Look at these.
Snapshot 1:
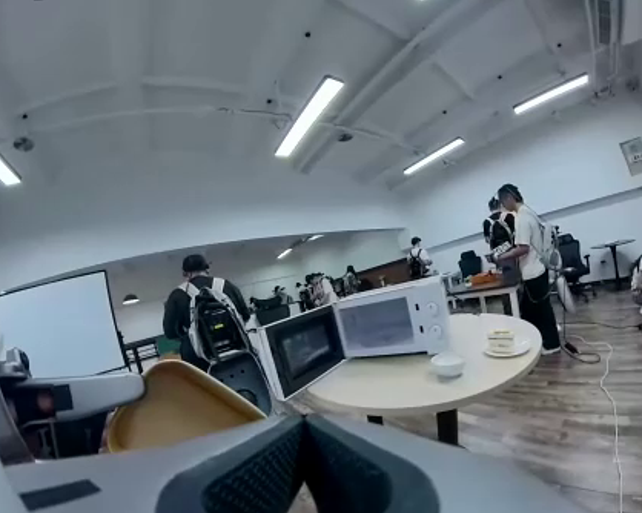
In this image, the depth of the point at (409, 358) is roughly 0.74 meters.
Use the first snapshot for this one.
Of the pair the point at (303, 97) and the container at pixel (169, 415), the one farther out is the point at (303, 97).
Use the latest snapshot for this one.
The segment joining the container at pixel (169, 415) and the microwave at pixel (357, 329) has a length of 0.78 meters.
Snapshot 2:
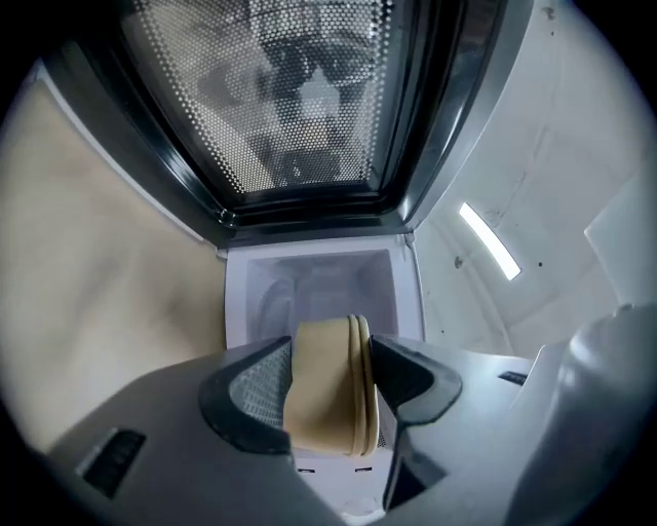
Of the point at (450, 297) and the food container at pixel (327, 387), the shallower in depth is the food container at pixel (327, 387).
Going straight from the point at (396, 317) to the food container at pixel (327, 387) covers 0.12 meters.
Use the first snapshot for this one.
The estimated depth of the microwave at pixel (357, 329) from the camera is 0.87 meters.
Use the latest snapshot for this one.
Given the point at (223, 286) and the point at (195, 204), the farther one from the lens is the point at (223, 286).
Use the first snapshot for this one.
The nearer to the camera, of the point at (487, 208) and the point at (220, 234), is the point at (220, 234).
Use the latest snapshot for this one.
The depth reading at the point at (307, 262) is 0.19 meters.
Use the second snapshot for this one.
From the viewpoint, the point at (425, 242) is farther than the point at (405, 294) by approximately 3.43 meters.
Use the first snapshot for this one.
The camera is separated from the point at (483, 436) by 1.04 meters.
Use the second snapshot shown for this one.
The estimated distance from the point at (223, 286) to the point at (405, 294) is 0.24 meters.
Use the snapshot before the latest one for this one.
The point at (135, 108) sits 2.08 meters from the camera.
